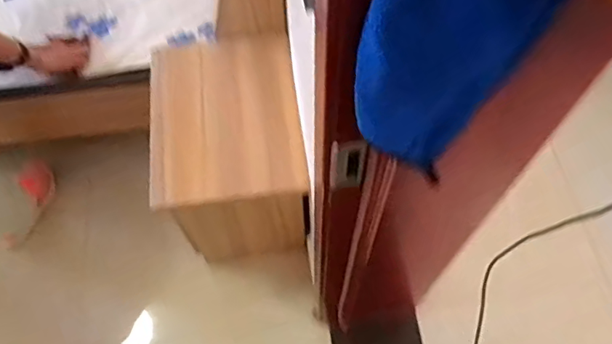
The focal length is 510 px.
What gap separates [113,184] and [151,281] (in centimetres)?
31.1

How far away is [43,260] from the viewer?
4.491ft

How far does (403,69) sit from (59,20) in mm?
1328

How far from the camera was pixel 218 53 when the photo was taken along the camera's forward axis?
122.9 centimetres

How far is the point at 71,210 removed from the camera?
1.458 m

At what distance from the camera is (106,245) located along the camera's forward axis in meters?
1.469

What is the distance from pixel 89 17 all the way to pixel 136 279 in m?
0.742

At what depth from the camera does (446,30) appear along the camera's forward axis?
1.154 feet

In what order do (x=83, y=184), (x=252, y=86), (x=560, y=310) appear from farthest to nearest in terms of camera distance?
(x=83, y=184) → (x=252, y=86) → (x=560, y=310)

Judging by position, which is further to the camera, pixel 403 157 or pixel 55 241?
pixel 55 241

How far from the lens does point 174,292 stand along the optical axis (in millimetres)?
1509

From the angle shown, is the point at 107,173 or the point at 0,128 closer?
the point at 0,128

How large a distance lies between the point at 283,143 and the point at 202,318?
2.146 ft

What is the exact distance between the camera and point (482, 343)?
0.761 meters

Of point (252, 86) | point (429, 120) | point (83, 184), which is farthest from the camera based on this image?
point (83, 184)

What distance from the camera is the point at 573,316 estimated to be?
713mm

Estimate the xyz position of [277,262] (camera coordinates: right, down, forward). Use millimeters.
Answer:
(-81, 256, 1446)

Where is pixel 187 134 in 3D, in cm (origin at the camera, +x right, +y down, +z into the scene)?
(-26.0, -8.2, 112.5)

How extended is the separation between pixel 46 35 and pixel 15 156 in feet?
1.112

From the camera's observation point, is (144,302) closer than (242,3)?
No

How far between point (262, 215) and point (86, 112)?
2.161 ft

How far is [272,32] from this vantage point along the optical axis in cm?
127.4

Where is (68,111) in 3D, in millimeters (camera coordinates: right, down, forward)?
(-679, -174, 1462)
